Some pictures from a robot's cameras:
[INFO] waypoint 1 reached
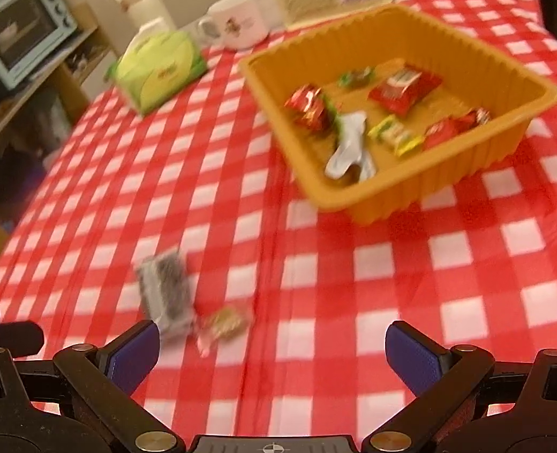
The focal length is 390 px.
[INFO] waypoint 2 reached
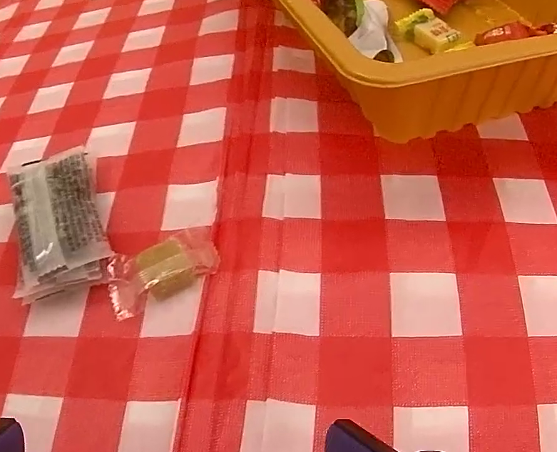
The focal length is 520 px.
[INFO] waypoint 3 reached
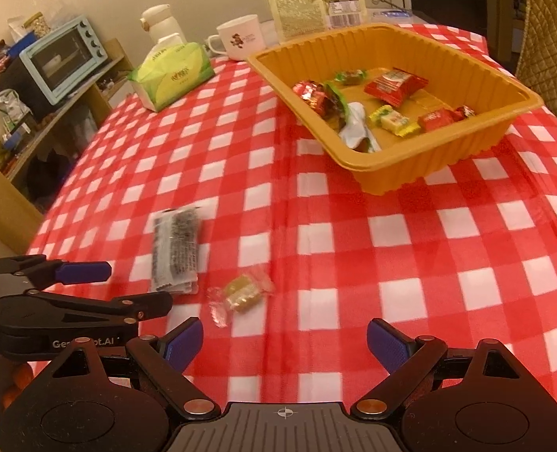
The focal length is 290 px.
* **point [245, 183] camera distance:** 28.0 cm.
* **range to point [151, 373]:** 6.6 cm.
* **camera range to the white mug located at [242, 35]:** 47.5 cm.
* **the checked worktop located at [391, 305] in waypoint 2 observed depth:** 20.6 cm.
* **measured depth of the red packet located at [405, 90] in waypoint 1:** 36.0 cm.
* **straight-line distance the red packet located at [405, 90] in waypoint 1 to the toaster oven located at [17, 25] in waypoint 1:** 134.3 cm.
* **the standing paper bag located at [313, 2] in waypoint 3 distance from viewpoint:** 46.6 cm.
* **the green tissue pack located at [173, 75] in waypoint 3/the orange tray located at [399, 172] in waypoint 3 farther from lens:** The green tissue pack.
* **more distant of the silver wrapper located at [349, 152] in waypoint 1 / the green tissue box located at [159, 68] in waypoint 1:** The green tissue box.
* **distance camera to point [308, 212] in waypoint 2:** 23.8 cm.
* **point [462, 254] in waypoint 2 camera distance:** 21.8 cm.
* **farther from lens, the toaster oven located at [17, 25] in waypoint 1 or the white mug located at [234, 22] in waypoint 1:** The toaster oven.
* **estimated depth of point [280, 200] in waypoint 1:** 35.4 cm.
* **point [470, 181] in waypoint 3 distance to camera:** 21.3 cm.
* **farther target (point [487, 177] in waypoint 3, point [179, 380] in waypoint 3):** Point [487, 177] in waypoint 3.
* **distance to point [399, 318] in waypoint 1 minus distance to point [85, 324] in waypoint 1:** -9.3 cm.
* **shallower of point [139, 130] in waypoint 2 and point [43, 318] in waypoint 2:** Point [43, 318] in waypoint 2.
